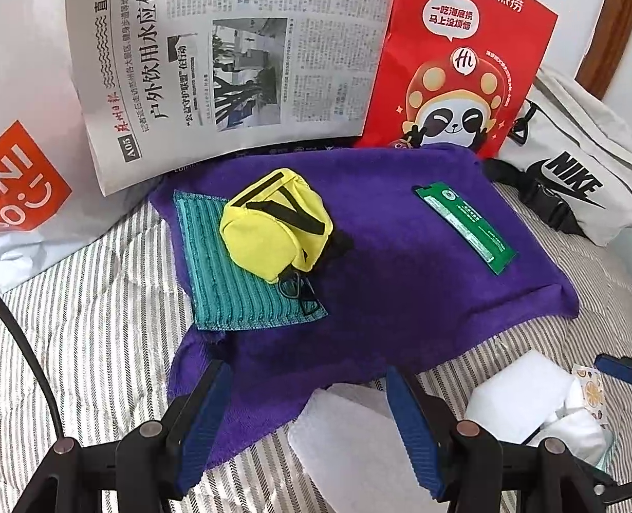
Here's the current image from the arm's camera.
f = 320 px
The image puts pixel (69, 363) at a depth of 18 centimeters.
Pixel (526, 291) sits 27 centimeters from the camera.
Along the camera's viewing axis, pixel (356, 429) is 16 centimeters out.
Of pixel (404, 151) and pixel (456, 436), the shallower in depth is pixel (456, 436).
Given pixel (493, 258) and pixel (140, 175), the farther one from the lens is pixel (493, 258).
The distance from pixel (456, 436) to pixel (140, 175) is 24 centimeters.
